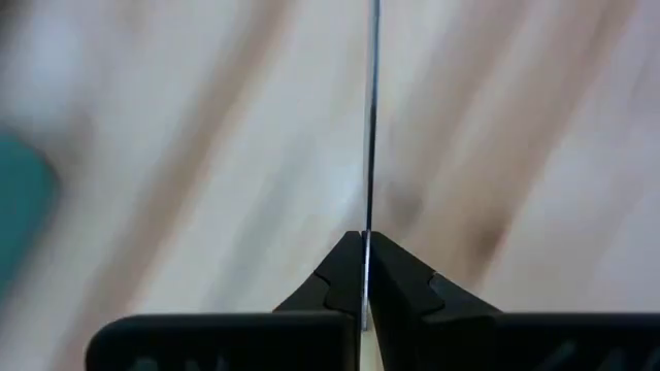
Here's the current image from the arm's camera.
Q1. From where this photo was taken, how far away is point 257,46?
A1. 21.5 cm

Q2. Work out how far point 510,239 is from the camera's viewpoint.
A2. 17.0 cm

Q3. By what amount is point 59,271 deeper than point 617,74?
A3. 7.9 cm

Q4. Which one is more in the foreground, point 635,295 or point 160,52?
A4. Point 635,295

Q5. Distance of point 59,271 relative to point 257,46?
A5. 21.7 cm

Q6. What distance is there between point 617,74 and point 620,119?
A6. 2.2 cm

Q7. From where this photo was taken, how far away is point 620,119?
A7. 16.2 cm

